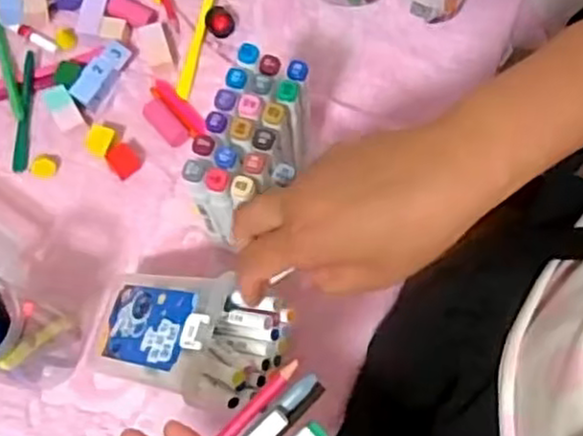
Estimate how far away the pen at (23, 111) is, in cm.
61.3
